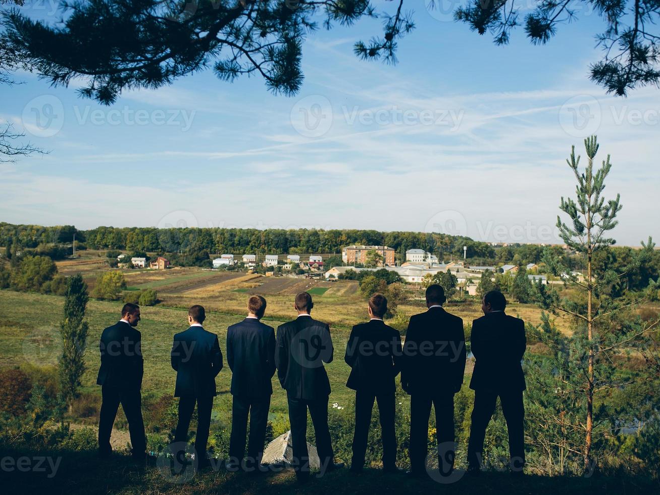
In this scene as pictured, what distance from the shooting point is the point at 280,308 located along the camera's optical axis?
147ft

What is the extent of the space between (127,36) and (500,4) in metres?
4.05

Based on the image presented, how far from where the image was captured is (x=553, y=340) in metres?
9.78

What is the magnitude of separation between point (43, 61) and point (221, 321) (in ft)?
137

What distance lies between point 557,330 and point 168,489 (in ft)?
27.9

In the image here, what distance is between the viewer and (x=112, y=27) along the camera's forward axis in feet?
14.6

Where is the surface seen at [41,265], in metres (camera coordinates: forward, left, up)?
(64.50, 39.20, -2.53)

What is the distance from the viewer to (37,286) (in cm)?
6385

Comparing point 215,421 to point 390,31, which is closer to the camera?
point 390,31

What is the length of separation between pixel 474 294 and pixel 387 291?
327 inches

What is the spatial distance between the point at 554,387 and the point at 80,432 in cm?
924

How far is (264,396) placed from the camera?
4.68 meters

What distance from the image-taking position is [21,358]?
35226mm

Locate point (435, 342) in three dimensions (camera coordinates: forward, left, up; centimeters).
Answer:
(442, -101, -91)

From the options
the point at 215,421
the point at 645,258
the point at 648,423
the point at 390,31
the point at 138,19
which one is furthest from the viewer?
the point at 215,421

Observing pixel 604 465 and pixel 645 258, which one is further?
pixel 645 258

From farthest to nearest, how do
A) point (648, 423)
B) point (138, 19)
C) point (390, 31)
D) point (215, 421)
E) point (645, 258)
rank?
1. point (215, 421)
2. point (648, 423)
3. point (645, 258)
4. point (390, 31)
5. point (138, 19)

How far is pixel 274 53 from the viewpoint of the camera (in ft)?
17.3

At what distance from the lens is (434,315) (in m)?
4.44

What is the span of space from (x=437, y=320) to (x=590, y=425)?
654 centimetres

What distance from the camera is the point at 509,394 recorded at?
4401 millimetres

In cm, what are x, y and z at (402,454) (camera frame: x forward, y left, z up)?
(1447, -228, -651)

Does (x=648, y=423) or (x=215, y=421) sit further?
(x=215, y=421)
